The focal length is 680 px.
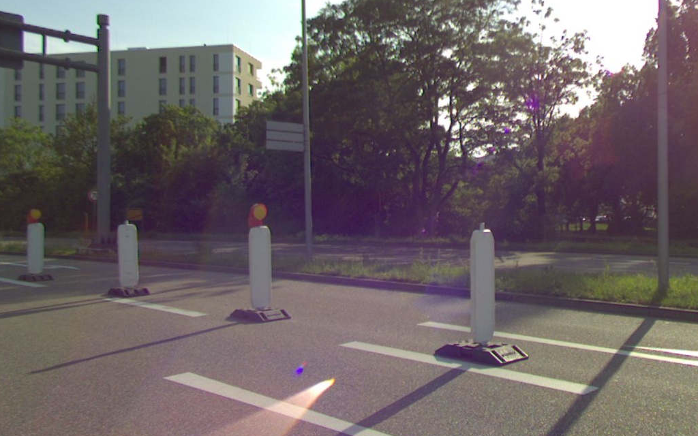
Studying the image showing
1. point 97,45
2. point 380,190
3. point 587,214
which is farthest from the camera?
point 587,214

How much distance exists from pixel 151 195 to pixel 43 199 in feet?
39.1

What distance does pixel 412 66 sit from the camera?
31.0 meters

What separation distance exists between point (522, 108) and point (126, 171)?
1205 inches

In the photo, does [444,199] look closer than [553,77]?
No

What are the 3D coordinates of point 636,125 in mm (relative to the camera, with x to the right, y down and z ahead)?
(18657, -5813, 41893)

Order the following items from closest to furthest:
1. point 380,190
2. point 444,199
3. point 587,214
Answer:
point 380,190 < point 444,199 < point 587,214

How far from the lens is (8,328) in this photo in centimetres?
968

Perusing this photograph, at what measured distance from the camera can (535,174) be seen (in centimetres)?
2920

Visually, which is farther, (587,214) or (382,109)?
(587,214)

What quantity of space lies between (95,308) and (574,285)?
715 centimetres

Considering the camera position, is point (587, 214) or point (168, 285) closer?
point (168, 285)

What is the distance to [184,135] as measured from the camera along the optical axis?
55.2 m

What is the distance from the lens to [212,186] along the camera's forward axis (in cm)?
4359

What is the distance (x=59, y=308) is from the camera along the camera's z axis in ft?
36.5

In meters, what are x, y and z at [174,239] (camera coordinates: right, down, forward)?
(-9.74, 1.15, 40.55)

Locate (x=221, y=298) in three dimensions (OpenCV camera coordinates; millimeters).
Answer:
(-2037, 1269, 11538)

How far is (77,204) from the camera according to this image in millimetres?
49071

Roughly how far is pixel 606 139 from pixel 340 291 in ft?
124

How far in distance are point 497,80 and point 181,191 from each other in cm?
2497

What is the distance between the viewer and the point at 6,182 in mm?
60123

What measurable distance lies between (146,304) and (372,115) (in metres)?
18.7

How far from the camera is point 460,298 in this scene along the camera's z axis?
10.4m
